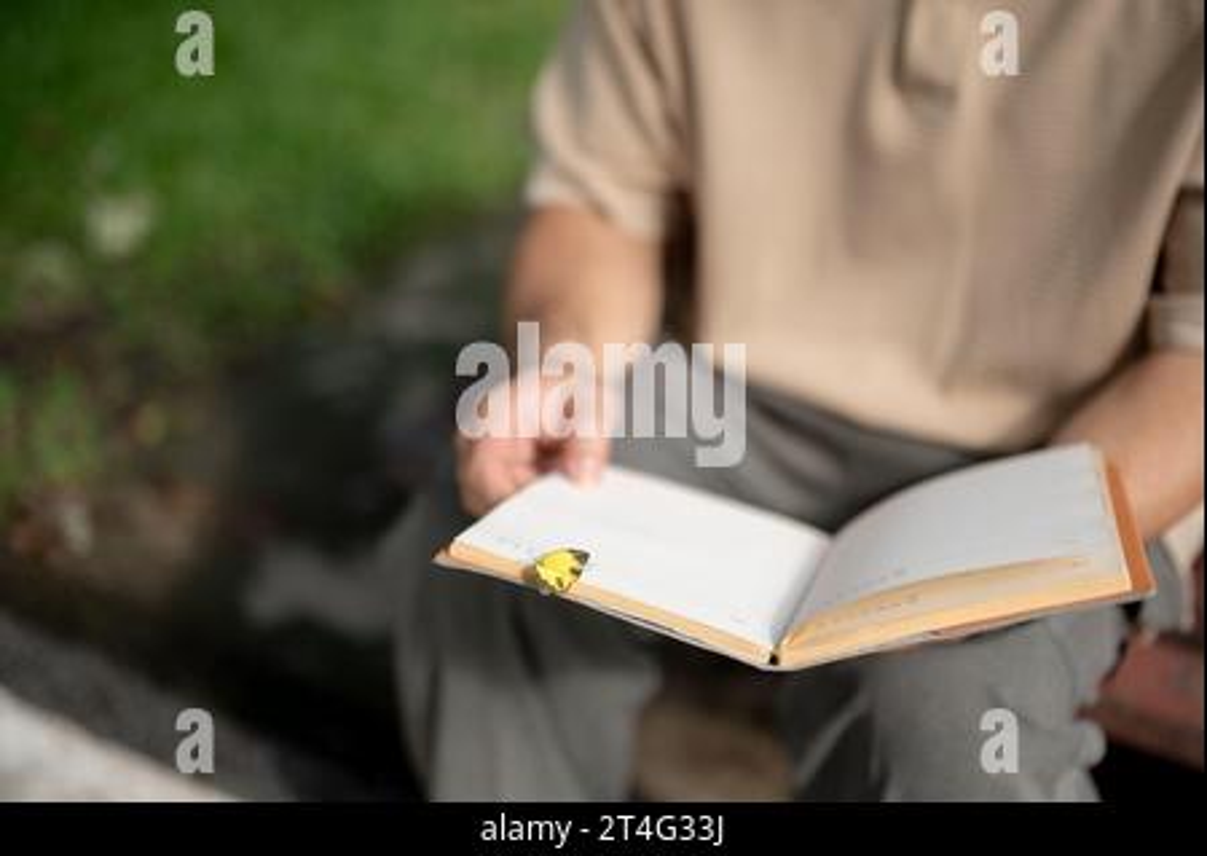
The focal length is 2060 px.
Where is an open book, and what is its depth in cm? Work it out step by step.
Position in the image: (824, 575)
Endpoints: (443, 564), (1141, 548)
Size in the image = sqrt((1141 - 443)^2 + (564 - 548)^2) = 698 px
Physical size ≈ 33.6 cm
Depth = focal length * physical size / size in the image = 2060 * 33.6 / 698 = 99.2 cm
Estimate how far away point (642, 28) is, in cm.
118.0
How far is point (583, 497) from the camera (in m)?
1.071
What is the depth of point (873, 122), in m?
1.130
